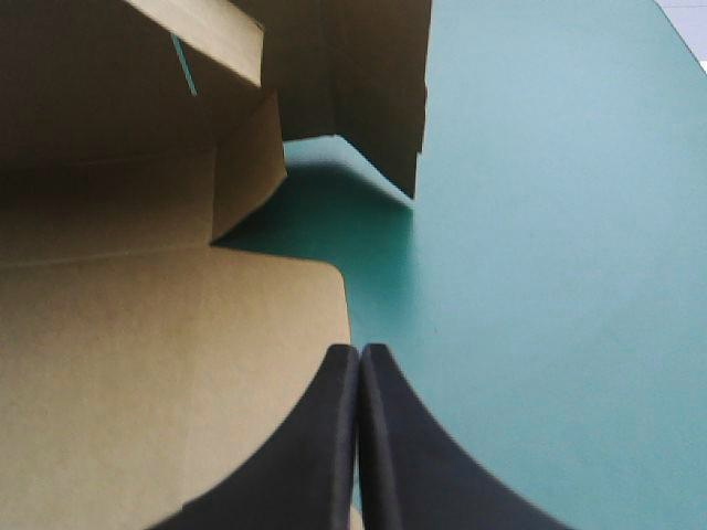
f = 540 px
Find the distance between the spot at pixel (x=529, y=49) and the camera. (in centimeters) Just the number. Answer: 52.7
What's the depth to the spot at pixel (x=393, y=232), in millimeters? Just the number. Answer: 384
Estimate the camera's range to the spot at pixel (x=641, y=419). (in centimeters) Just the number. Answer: 30.1
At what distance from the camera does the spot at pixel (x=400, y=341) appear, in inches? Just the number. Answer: 12.9
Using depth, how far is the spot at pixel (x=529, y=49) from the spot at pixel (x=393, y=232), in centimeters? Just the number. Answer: 26.8
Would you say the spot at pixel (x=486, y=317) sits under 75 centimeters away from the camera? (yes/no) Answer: yes
